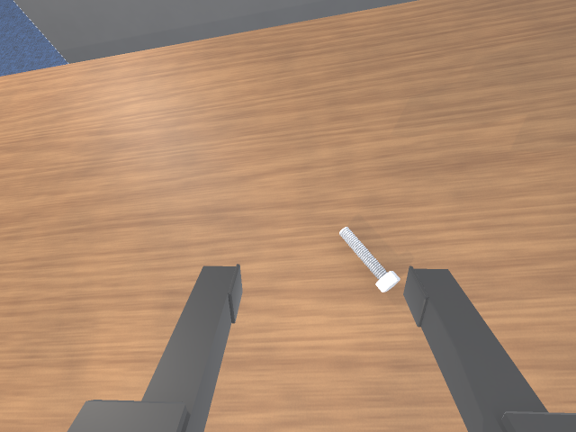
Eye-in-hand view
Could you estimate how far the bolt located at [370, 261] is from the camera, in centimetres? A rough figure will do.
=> 19 centimetres
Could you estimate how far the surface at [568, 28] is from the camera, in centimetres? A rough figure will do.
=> 27 centimetres
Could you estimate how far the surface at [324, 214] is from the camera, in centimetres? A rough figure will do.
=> 23 centimetres
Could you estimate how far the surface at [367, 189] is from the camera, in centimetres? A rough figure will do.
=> 23 centimetres
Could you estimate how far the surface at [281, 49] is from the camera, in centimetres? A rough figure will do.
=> 33 centimetres
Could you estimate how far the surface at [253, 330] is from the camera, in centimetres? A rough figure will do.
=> 19 centimetres
